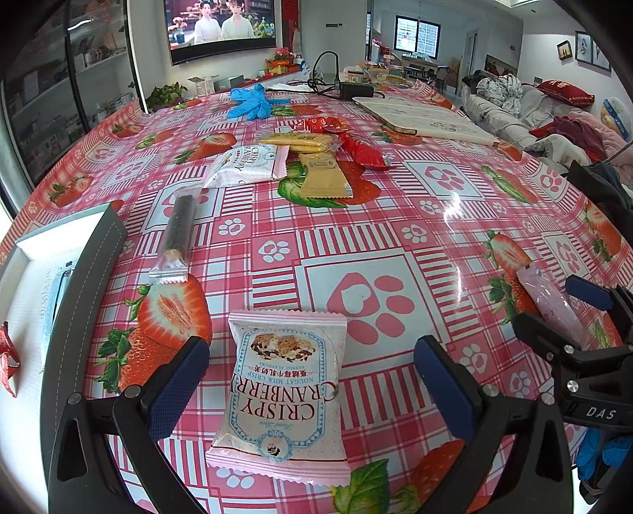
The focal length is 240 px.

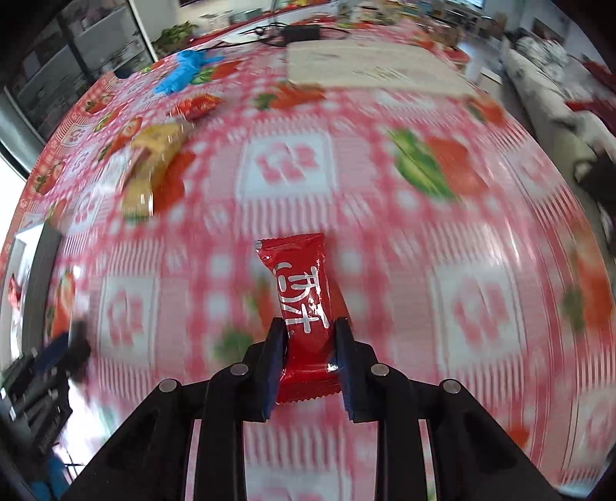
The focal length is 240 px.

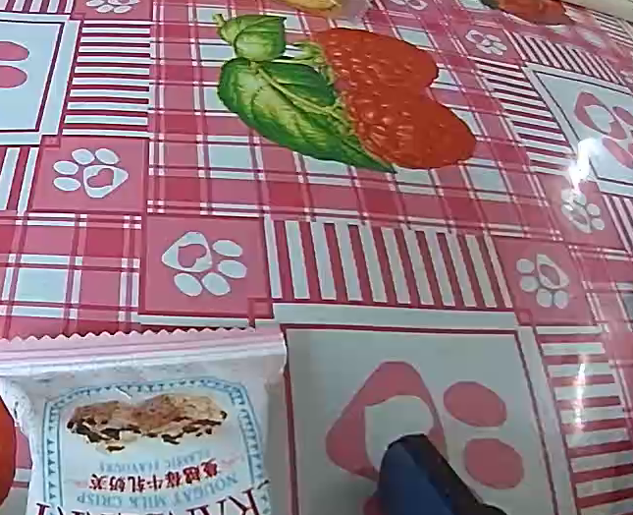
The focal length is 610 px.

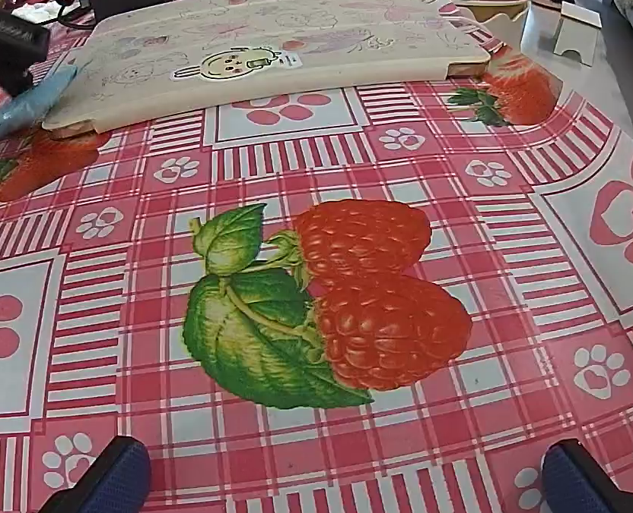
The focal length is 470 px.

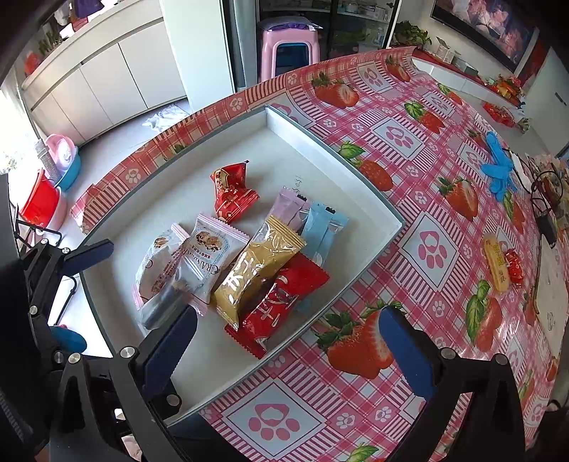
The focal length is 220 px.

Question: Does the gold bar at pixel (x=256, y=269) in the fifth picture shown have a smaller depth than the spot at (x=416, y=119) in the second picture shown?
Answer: Yes.

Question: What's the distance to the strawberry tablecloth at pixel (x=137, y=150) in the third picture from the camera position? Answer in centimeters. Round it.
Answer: 15 cm.

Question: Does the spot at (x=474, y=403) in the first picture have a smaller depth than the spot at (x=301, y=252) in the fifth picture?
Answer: Yes.

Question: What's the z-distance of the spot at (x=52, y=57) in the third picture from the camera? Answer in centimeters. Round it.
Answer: 17 cm.

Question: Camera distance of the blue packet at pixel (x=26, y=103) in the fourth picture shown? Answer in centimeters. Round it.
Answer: 21 cm.

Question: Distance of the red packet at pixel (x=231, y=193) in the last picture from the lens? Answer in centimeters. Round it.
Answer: 19 cm.

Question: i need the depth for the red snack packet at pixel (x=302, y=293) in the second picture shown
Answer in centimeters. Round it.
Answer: 11 cm.

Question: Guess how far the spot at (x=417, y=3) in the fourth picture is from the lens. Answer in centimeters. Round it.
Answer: 30 cm.

